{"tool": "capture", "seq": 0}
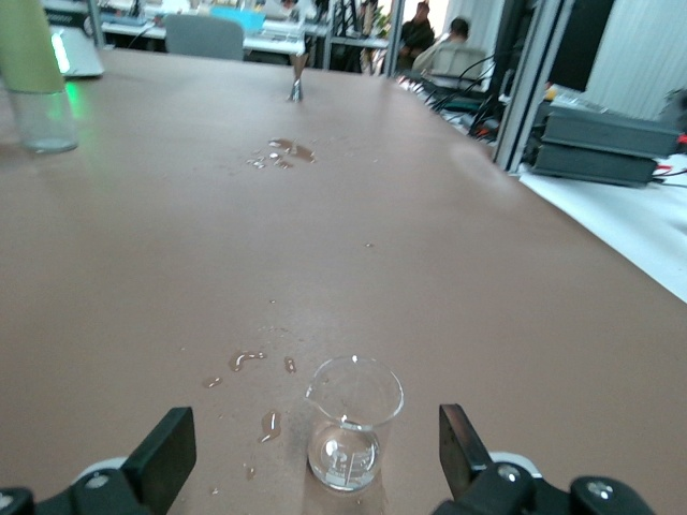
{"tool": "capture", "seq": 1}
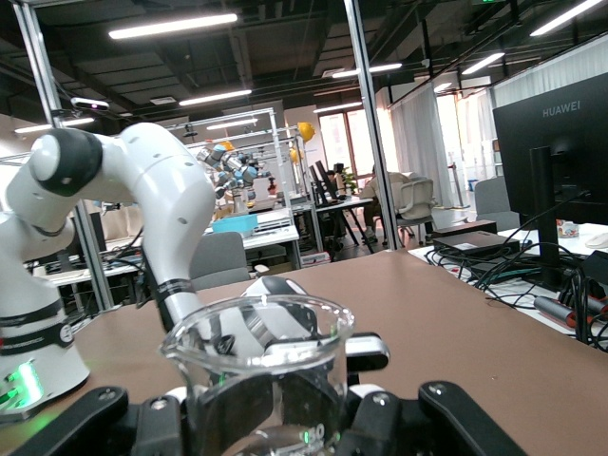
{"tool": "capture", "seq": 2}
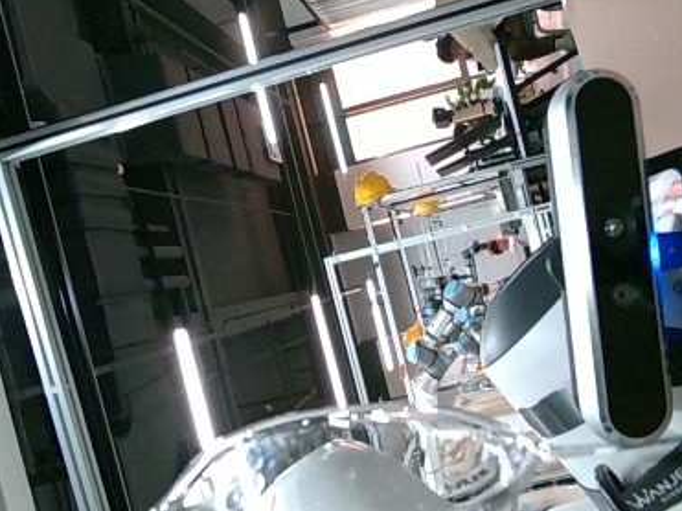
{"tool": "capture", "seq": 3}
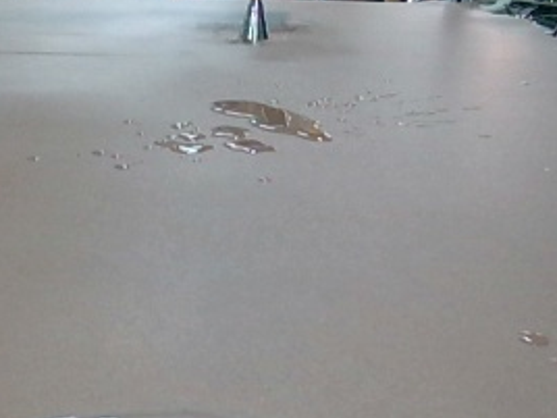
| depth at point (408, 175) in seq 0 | 72 centimetres |
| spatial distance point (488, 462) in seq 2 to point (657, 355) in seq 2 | 7 centimetres |
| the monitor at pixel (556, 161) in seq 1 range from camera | 86 centimetres |
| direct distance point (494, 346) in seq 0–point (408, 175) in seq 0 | 42 centimetres |
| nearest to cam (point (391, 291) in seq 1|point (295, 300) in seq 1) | point (295, 300) in seq 1 |
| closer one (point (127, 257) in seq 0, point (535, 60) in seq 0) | point (127, 257) in seq 0 |
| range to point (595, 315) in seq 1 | 67 centimetres |
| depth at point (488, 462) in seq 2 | 12 centimetres |
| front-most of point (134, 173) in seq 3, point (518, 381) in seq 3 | point (518, 381) in seq 3 |
